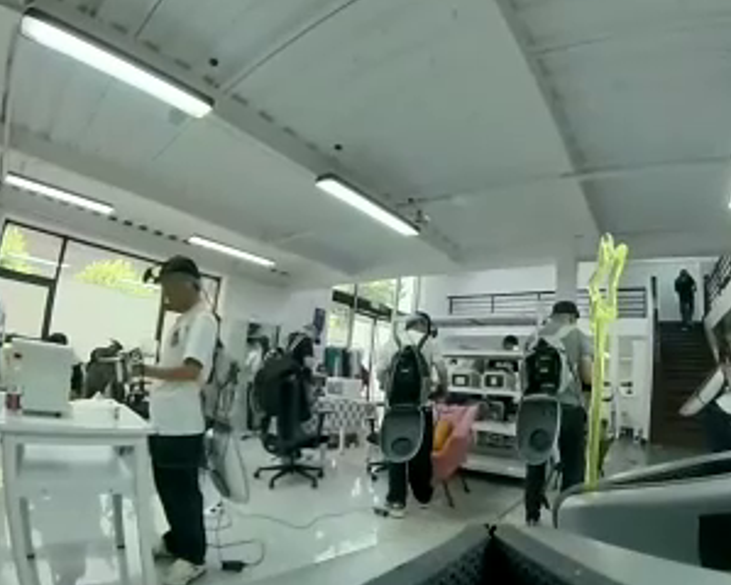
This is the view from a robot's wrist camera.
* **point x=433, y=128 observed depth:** 2.8 m
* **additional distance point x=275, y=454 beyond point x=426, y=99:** 1.0 m
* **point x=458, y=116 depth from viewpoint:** 2.6 m
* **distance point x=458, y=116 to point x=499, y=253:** 2.4 m
